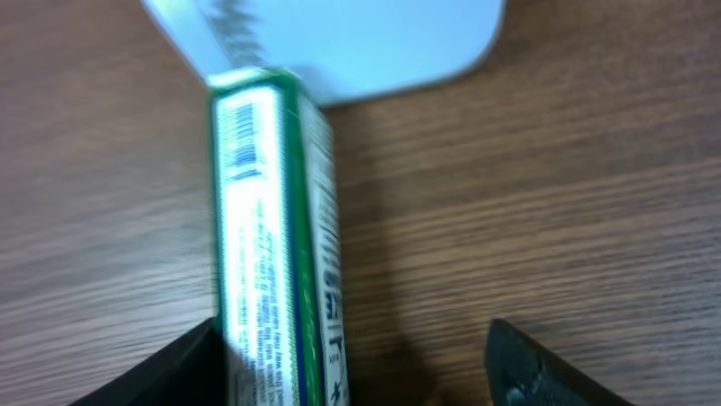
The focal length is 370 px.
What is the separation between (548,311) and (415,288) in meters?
0.04

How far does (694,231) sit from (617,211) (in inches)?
0.77

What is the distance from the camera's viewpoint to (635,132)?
0.371 feet

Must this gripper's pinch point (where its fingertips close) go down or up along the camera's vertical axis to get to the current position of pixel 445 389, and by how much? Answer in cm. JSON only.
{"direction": "down", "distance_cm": 1.8}

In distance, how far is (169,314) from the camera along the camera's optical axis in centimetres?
12.5

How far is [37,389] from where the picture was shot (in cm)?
12.7

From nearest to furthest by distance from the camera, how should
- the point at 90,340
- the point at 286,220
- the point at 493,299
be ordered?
the point at 286,220 → the point at 493,299 → the point at 90,340

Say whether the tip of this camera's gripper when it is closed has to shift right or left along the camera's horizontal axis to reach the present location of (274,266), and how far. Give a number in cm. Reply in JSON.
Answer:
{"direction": "left", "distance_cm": 1.9}

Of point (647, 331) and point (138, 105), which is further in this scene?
point (138, 105)

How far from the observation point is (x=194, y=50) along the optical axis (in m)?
0.10

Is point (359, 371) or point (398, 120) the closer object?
point (359, 371)

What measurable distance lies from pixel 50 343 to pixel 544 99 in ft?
0.64

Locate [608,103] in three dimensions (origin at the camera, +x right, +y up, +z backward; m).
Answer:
(0.082, 0.032, -0.117)

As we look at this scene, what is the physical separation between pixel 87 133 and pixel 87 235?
0.05m

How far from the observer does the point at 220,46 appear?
97mm

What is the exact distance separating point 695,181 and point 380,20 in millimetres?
102

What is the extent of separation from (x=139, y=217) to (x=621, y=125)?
172mm

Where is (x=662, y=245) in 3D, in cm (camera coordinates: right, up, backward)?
(8.7, -1.2, -10.3)

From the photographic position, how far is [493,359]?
9.0cm

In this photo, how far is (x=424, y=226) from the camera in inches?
4.62

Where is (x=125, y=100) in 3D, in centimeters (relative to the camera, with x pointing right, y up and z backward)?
(-10.1, 4.4, -15.8)

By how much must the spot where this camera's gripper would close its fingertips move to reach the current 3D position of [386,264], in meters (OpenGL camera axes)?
(0.010, 0.015, -0.021)

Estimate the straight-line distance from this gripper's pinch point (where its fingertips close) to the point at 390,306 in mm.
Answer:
20

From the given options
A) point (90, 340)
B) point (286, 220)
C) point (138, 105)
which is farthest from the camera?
point (138, 105)

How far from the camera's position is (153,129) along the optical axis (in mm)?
151

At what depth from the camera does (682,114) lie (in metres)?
0.11
